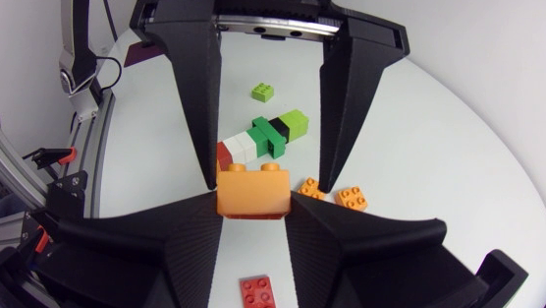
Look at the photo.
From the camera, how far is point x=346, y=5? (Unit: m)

roughly 0.750 m

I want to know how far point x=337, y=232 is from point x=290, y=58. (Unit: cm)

roughly 57.2 cm

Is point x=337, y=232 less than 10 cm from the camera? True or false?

true

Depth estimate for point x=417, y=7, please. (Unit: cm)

roughly 47.4 cm

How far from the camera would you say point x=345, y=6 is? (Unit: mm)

roughly 755 mm

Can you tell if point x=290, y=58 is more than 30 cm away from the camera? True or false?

true

